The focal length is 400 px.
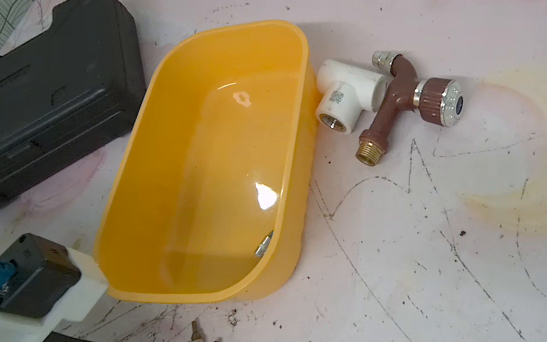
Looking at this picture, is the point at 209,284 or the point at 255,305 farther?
the point at 209,284

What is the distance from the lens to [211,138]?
1.481 feet

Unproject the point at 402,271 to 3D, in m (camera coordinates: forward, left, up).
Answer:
(0.302, -0.102, -0.075)

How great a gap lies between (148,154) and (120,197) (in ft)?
0.155

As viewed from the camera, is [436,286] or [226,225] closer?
[436,286]

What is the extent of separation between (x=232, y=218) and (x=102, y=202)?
0.164 metres

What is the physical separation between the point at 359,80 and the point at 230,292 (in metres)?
0.198

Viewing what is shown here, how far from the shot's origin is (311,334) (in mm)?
317

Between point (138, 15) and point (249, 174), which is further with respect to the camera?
point (138, 15)

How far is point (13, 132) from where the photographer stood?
487 millimetres

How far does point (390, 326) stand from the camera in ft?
0.951

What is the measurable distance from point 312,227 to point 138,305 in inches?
6.80

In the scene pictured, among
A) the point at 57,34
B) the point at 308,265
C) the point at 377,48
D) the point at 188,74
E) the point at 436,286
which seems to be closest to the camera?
the point at 436,286

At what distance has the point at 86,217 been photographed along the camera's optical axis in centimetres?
48.6

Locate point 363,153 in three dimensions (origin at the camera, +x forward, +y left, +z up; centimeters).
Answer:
(33.9, -7.9, 1.4)

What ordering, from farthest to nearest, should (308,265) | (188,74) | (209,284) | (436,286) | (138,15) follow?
(138,15) > (188,74) > (209,284) > (308,265) > (436,286)

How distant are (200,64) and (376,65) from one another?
0.605 feet

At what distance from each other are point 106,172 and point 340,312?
315mm

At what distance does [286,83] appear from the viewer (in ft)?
1.427

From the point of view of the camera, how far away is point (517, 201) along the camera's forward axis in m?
0.279

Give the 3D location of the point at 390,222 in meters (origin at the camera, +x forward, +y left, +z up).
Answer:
(0.323, -0.099, -0.041)

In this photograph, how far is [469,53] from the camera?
35.3 cm

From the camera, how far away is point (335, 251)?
33.6 cm
